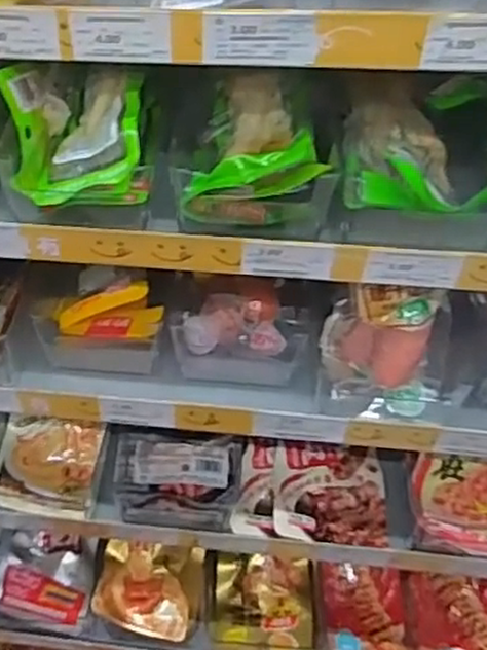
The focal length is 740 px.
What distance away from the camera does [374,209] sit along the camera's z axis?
0.42 m

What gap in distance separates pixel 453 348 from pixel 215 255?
17.8 centimetres

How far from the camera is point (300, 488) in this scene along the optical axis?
603mm

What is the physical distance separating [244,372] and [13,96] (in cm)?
24.3

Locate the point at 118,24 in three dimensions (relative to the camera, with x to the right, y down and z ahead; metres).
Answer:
(-0.064, -0.156, 0.365)

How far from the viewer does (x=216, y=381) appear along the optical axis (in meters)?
0.53

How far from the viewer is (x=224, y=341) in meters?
0.52

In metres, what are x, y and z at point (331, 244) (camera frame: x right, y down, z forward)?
(0.049, -0.048, 0.438)

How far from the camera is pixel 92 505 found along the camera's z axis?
0.59m

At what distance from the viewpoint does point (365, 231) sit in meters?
0.43

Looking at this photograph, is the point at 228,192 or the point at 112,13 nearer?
the point at 112,13

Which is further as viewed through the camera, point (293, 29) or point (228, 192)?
point (228, 192)

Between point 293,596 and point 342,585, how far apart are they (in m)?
0.06

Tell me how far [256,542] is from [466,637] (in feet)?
0.72

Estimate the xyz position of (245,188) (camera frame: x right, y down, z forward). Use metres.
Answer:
(0.000, -0.080, 0.426)

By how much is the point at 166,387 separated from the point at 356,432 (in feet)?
0.43

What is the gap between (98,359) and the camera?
20.59 inches

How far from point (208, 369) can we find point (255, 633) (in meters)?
0.27

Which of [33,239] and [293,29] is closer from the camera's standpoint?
[293,29]

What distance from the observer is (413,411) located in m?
0.52

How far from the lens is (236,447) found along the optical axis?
1.970 feet
